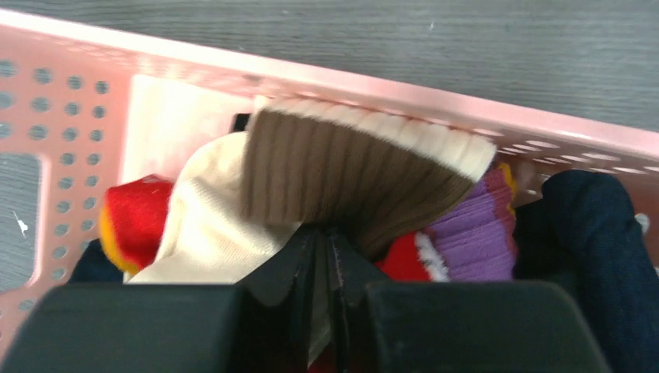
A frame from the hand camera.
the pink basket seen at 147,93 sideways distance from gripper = Left by 113 millimeters
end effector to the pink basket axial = 107 millimeters
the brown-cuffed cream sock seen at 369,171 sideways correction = Right by 17 millimeters
